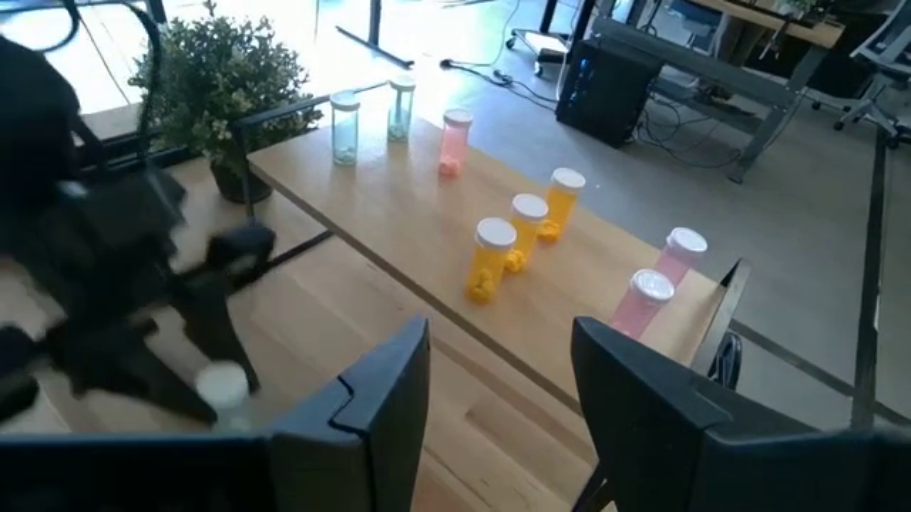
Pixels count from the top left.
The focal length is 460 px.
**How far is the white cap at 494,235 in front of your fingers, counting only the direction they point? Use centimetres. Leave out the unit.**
19.0

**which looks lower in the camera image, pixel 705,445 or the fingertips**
pixel 705,445

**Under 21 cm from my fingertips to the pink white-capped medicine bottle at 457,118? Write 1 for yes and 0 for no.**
0

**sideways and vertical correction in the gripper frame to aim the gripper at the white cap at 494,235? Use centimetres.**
right by 0.9, down by 3.6

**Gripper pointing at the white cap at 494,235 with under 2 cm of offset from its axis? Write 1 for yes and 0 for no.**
0

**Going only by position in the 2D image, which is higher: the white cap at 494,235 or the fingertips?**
the white cap at 494,235

